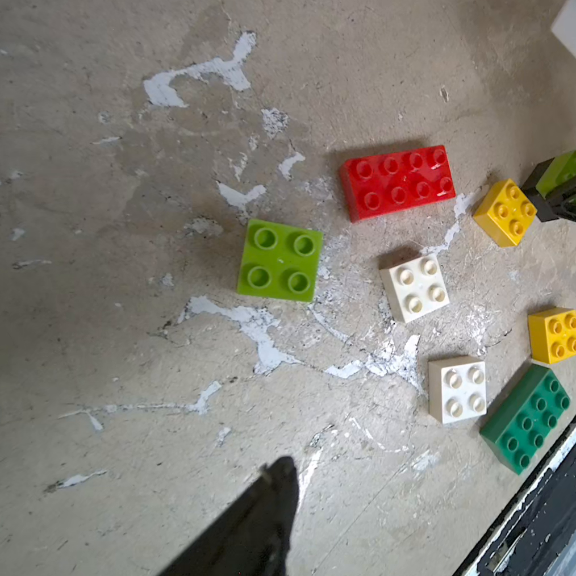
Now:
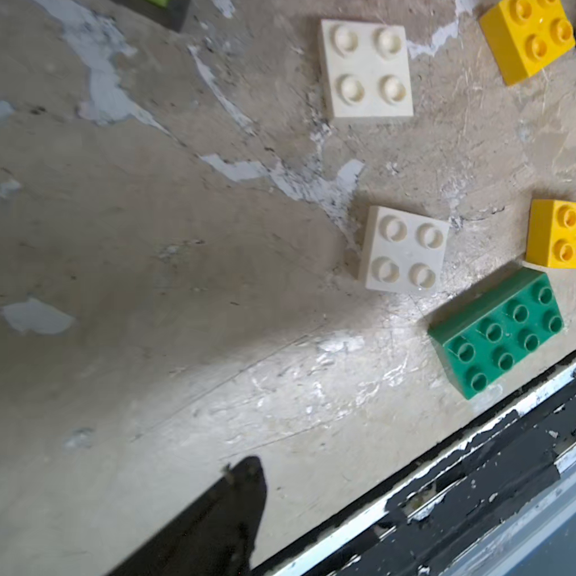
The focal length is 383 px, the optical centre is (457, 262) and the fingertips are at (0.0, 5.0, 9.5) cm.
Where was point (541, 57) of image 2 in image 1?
[519, 231]
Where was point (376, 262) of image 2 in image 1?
[447, 404]
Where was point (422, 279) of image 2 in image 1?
[476, 404]
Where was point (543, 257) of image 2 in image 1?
[545, 356]
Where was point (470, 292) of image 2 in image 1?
[501, 394]
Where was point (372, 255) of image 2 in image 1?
[443, 400]
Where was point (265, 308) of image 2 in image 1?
[376, 455]
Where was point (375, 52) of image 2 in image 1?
[421, 274]
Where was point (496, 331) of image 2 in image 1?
[528, 421]
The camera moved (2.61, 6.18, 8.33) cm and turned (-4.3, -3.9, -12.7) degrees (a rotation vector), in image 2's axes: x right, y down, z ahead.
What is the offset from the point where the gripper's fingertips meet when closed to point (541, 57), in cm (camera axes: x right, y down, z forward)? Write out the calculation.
Match in image 1: (519, 231)
Lens distortion: small
With the camera's turn undone = (519, 231) rotated by (4.3, 3.9, 12.7) degrees = (555, 219)
Disparity in y = 219 - 57 = 162 px
Pixels from centre = 219 - 262 = -43 px
Depth = (focal length × move down - pixels from centre × move ahead) / disparity = (383 × 6.18 - (-43) × 8.33) / 162 = (2366.94 - (-358.19)) / 162 = 2725.13 / 162 = 16.8 cm
Right of the camera ≈ 3.7 cm
Down from the camera ≈ -8.4 cm
From the fingertips = (right, down, depth) - fingertips = (3.7, -8.4, 16.8) - (0.0, 5.0, 9.5) = (3.7, -13.4, 7.3) cm
Is that point where the fingertips would close? no
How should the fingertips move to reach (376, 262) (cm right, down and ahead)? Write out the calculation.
Match in image 1: (447, 404)
Lens distortion: small, but non-square pixels can throw off triangulation
Depth ≈ 15.5 cm
Right of the camera = (x - centre x) × depth / focal length = (376 - 457) × 15.5 / 383 = -3.3 cm
Down from the camera = (y - centre y) × depth / focal length = (262 - 262) × 15.5 / 383 = 0.0 cm
From the fingertips = (right, down, depth) - fingertips = (-3.3, 0.0, 15.5) - (0.0, 5.0, 9.5) = (-3.3, -5.0, 6.0) cm
Is that point where the fingertips would close? no
